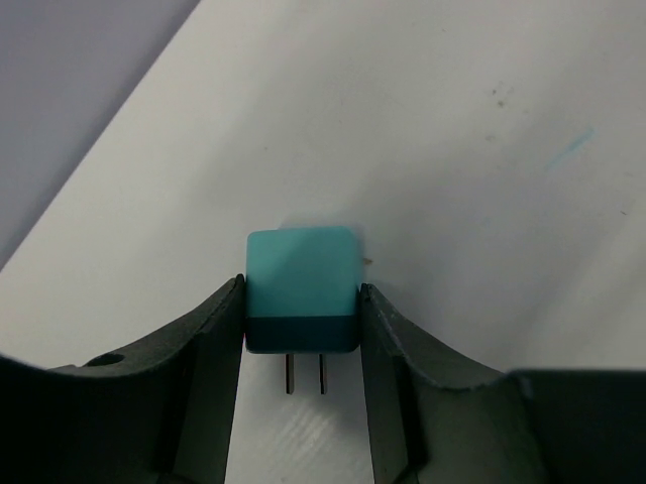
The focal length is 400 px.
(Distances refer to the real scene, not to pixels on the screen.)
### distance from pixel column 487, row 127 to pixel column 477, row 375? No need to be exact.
approx 11 centimeters

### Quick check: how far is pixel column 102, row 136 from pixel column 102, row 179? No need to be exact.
Best guess: 2 centimeters.

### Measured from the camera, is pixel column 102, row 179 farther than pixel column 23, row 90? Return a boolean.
true

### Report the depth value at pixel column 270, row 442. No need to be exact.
16 centimeters or so.

